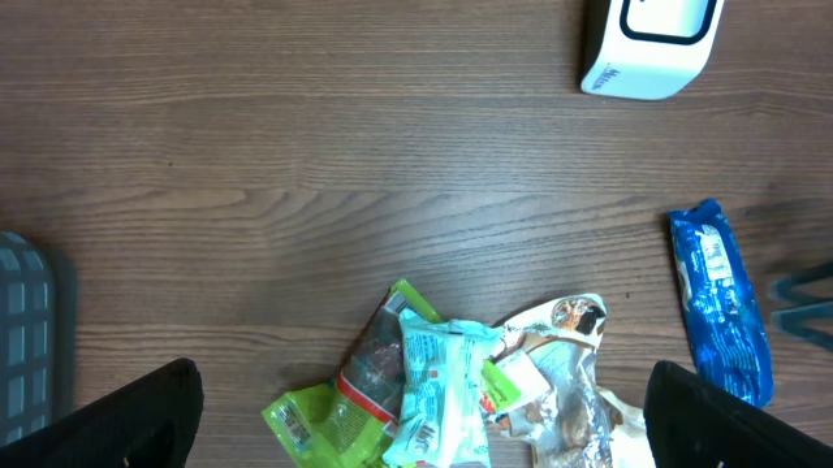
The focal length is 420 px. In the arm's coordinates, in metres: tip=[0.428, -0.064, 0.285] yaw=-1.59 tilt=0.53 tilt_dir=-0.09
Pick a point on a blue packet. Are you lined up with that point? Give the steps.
Blue packet: at (724, 324)
Going straight down, the gripper lands at: (403, 295)
Error right in the image ≈ 0.276 m
Error up in the image ≈ -0.021 m
Image right, in the arm's axes = (cos(yaw), sin(yaw)) = (cos(-1.59), sin(-1.59)) = (-0.019, -1.000)
Image up, in the arm's axes = (-sin(yaw), cos(yaw)) = (1.000, -0.019)
Move = error right × image right + error up × image up = 0.276 × (-0.019, -1.000) + (-0.021) × (1.000, -0.019) = (-0.026, -0.276) m
New position = tip + move = (0.428, -0.064) + (-0.026, -0.276) = (0.402, -0.340) m
Length of the move = √((-0.026)² + (-0.276)²) = 0.277 m
Lined up (within 0.02 m)? 0.277 ≥ 0.02, so no
